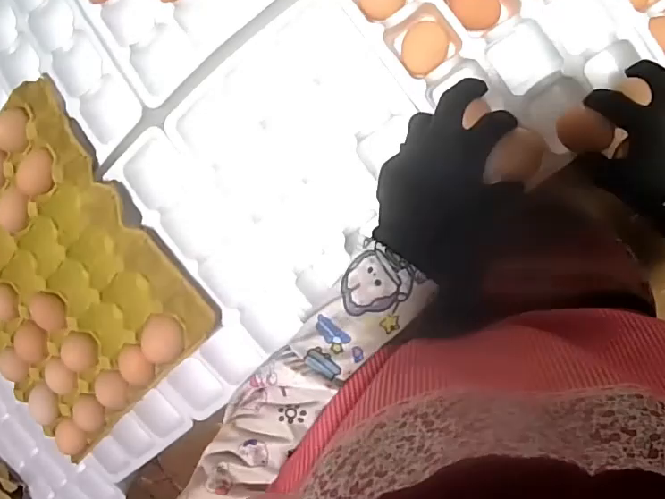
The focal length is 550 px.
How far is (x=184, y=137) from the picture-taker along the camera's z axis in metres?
0.472

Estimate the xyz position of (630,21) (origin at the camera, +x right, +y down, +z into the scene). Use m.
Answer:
(0.230, -0.187, 0.367)

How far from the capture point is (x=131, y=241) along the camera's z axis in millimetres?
480

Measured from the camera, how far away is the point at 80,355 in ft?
1.683

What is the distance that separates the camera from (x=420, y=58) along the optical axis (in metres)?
0.436

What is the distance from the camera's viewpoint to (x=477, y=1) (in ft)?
1.441

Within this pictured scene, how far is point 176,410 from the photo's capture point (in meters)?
0.566

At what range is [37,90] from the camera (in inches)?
18.29

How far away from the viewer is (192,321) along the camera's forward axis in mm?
483

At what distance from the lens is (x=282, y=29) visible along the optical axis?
43.0 centimetres
